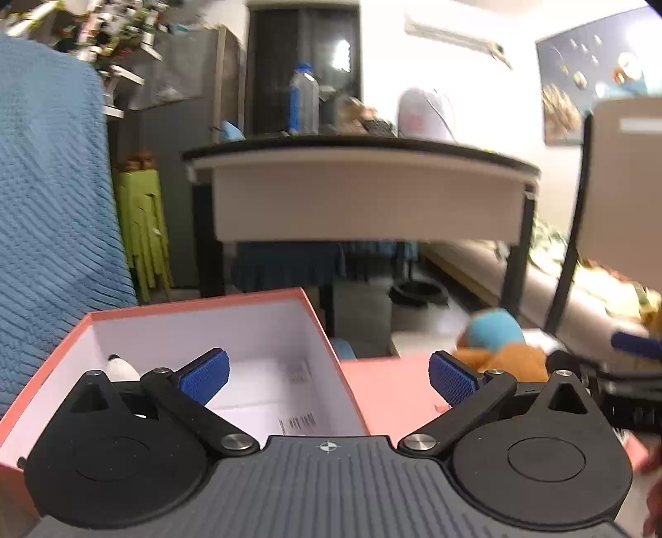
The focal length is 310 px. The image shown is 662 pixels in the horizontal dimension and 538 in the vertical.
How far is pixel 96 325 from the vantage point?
1.176 ft

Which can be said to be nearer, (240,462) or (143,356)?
(240,462)

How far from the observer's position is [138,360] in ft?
1.28

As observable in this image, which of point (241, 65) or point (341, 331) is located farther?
point (241, 65)

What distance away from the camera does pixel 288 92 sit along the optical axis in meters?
2.11

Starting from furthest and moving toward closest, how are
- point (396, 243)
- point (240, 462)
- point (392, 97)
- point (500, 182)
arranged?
point (392, 97), point (396, 243), point (500, 182), point (240, 462)

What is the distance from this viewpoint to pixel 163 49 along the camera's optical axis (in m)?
1.35

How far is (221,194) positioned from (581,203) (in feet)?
2.34

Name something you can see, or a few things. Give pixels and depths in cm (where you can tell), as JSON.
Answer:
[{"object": "white soft toy", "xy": [122, 368], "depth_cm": 31.1}, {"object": "salmon-pink box", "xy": [318, 326]}, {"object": "blue knitted cover", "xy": [49, 215]}]

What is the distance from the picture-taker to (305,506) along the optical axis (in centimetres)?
4.1

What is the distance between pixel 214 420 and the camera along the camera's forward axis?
6.6 centimetres

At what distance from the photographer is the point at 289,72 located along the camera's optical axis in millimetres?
2055

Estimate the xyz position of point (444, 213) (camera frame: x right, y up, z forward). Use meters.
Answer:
(0.227, 0.111, 0.590)

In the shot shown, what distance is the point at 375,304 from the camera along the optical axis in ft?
5.64

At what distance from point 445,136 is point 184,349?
602mm

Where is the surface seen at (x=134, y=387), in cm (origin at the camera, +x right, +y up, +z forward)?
(-6.4, -3.8, 8.2)

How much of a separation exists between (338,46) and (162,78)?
1371 mm

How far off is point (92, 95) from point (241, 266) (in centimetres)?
90.6
